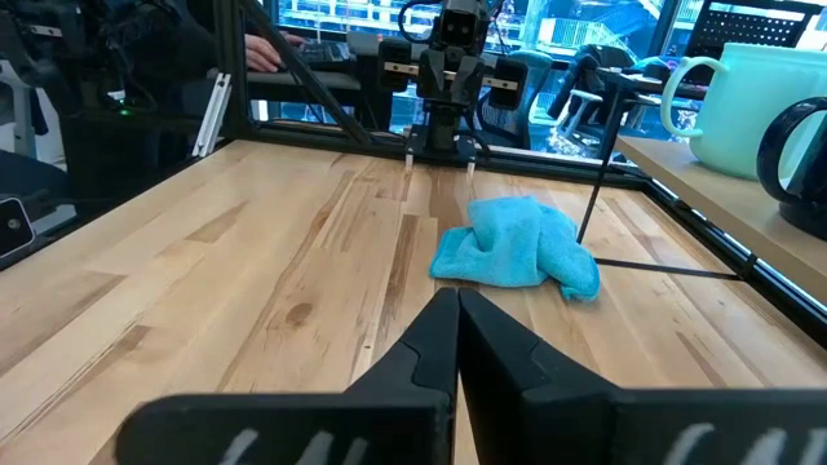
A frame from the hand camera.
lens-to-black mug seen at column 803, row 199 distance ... 0.232 metres
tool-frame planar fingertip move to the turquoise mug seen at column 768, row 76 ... 0.228 metres right / 0.056 metres up
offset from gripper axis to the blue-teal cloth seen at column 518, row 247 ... 0.084 metres right / 0.105 metres down
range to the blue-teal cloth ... 0.421 metres
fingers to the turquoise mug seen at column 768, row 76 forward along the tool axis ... 0.214 metres
